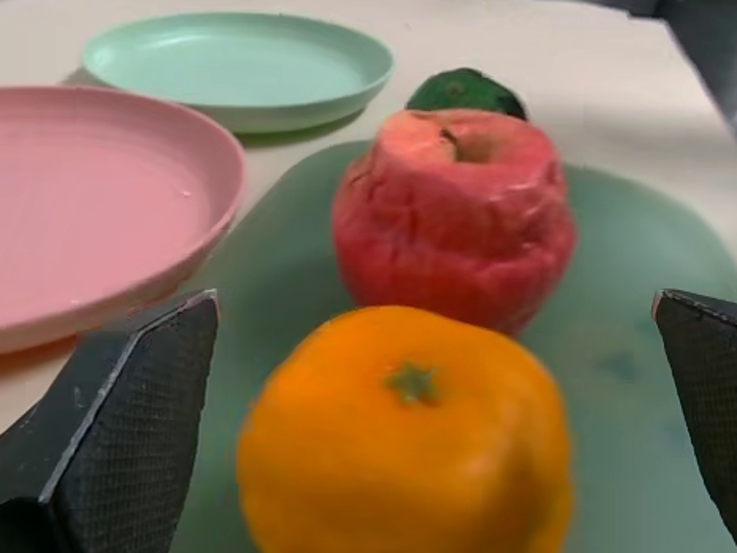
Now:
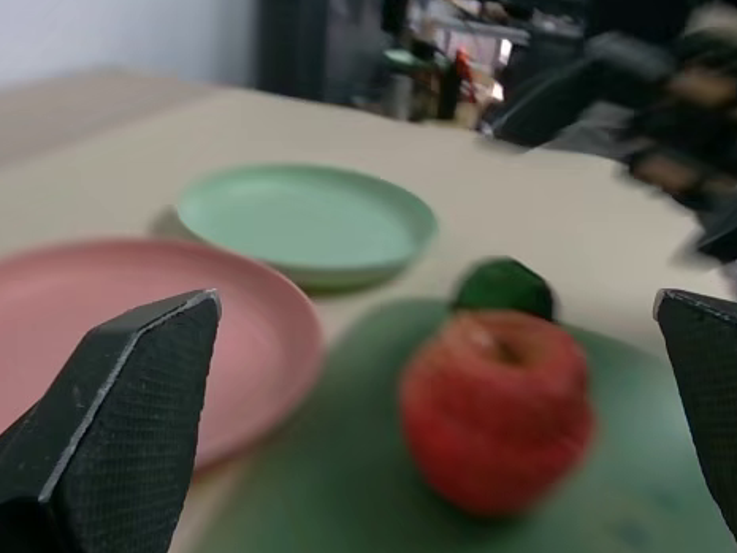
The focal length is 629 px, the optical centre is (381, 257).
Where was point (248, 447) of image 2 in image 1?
[157, 297]
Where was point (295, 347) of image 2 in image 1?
[219, 189]
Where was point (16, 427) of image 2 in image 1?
on the gripper
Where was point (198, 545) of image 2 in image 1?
hidden
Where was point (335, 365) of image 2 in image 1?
[270, 209]
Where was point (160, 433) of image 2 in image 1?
on the gripper
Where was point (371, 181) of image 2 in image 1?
[319, 26]
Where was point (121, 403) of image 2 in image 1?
on the gripper
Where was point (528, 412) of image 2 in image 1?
[486, 212]
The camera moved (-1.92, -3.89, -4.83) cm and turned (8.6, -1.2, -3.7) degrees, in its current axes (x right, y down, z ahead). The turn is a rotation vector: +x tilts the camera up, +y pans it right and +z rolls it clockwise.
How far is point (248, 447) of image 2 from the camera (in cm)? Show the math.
Same point in image 1: (157, 297)
Lens distortion: small
Without the rotation = (157, 297) rotated by (-8.6, 1.2, 3.7) degrees = (162, 378)
Shift in x = 162 - 248 = -86 px
Pixels from centre = 162 - 381 = -219 px
Depth = (focal length × move right - pixels from centre × move ahead) / shift = (629 × (-1.92) - (-219) × (-4.83)) / (-86) = (-1207.68 - 1057.77) / (-86) = -2265.45 / (-86) = 26.3 cm
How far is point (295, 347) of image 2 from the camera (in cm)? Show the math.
Same point in image 1: (219, 189)
Lens distortion: small
Without the rotation = (219, 189) rotated by (-8.6, 1.2, 3.7) degrees = (236, 274)
Shift in y = 274 - 347 = -73 px
Pixels from centre = 274 - 257 = 17 px
Depth = (focal length × move down - pixels from centre × move ahead) / shift = (629 × (-3.89) - 17 × (-4.83)) / (-73) = (-2446.81 - (-82.11)) / (-73) = -2364.7 / (-73) = 32.4 cm
